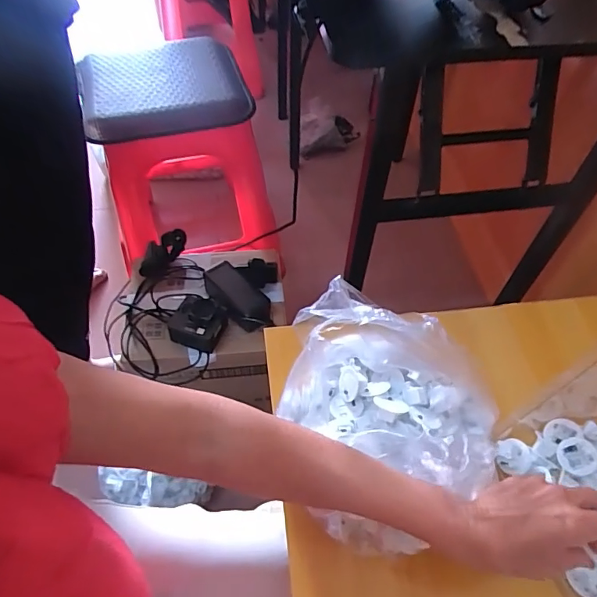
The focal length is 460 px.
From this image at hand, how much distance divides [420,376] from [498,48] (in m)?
0.354

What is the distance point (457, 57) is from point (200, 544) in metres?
0.575

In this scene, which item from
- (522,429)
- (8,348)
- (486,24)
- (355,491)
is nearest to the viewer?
(8,348)

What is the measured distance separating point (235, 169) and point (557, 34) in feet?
2.302

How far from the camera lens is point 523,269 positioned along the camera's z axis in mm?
859

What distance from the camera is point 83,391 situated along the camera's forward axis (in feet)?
0.886

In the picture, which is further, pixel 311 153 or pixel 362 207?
pixel 311 153

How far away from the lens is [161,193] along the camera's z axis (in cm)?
149.6

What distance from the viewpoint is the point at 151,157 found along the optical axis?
3.172 ft

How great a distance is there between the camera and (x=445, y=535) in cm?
33.6

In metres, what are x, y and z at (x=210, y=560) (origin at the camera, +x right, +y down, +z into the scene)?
(-0.087, 0.260, 0.457)

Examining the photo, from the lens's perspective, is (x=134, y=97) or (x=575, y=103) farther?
(x=575, y=103)

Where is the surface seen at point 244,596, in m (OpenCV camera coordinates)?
(-0.053, 0.293, 0.453)

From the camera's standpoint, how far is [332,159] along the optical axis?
5.074 ft

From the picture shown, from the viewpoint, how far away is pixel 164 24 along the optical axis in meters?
1.913

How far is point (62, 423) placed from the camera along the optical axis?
0.797 feet

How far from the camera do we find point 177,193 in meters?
1.495

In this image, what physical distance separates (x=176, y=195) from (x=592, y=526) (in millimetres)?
1408

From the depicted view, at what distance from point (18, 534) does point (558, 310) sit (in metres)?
0.579

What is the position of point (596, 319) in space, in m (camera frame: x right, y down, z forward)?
(0.341, 0.024, 0.528)

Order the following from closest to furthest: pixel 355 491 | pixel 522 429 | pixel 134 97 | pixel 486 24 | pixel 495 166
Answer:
1. pixel 355 491
2. pixel 522 429
3. pixel 486 24
4. pixel 495 166
5. pixel 134 97

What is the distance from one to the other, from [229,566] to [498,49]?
23.53 inches

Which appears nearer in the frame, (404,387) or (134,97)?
(404,387)
